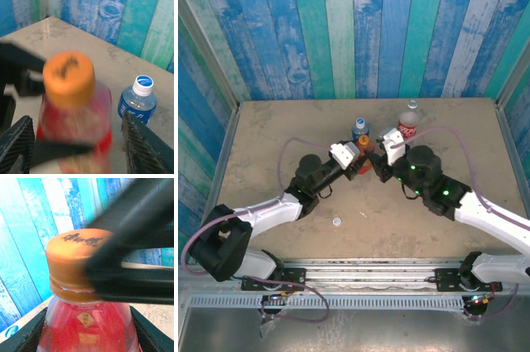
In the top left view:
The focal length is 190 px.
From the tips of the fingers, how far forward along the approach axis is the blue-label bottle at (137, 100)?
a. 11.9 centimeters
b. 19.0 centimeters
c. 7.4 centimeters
b.
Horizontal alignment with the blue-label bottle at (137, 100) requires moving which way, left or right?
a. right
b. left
a.
